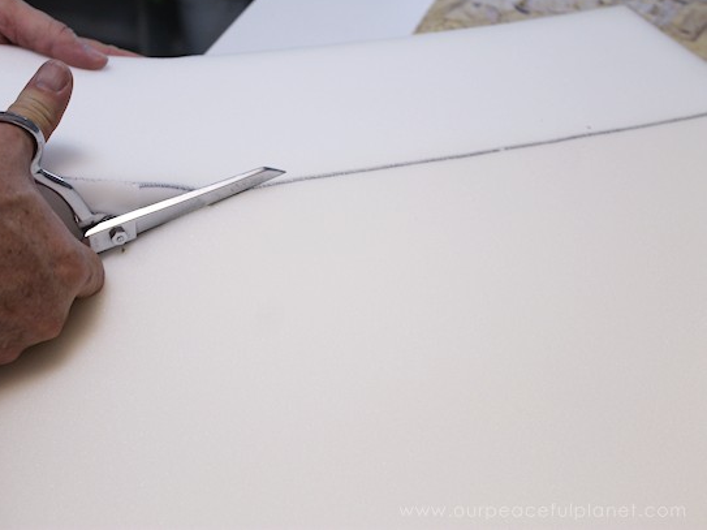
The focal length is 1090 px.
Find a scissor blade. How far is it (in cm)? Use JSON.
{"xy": [172, 209], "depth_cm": 63.3}
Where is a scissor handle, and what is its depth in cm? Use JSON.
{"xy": [35, 167], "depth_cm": 60.0}
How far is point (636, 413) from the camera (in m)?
0.557
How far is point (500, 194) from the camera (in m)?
0.654
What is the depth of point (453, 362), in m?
0.570
